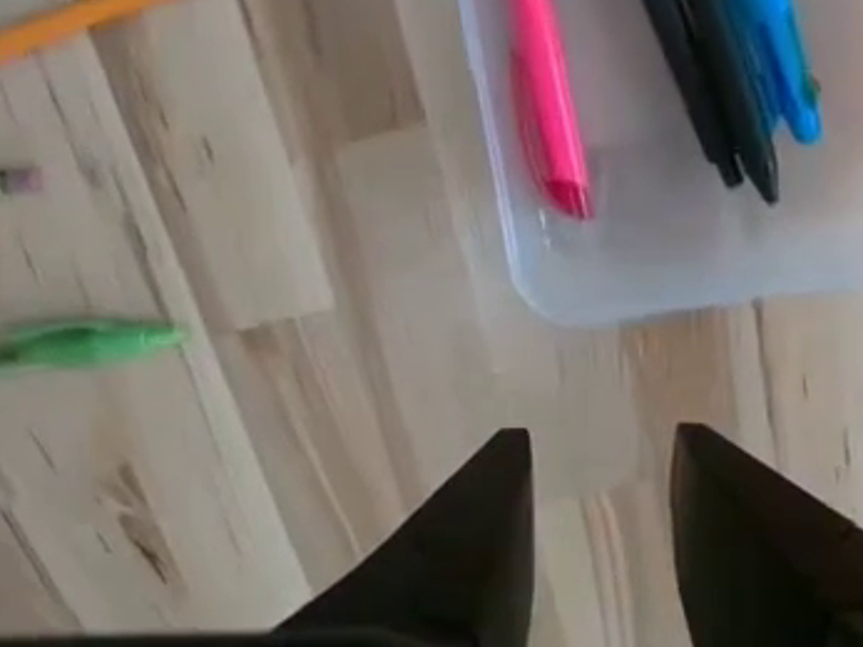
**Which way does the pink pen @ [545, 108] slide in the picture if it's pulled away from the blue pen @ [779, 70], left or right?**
Left.

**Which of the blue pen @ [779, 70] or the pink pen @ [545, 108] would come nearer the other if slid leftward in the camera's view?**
The blue pen.

